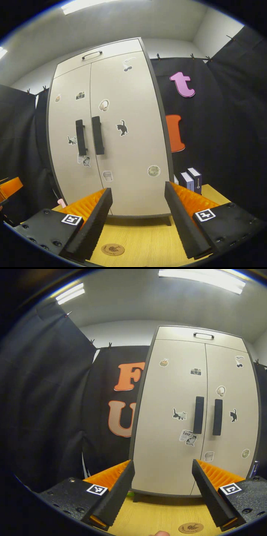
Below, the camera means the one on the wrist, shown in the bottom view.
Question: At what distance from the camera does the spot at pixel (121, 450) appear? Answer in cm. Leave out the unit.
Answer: 96.6

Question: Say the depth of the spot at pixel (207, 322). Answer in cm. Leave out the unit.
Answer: 114.0

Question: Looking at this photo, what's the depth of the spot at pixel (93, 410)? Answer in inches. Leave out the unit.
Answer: 40.3

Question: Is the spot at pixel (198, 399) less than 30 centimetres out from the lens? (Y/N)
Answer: N

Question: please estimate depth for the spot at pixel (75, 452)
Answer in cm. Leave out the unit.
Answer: 83.9

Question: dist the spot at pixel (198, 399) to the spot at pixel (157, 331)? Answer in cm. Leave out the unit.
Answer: 50.8

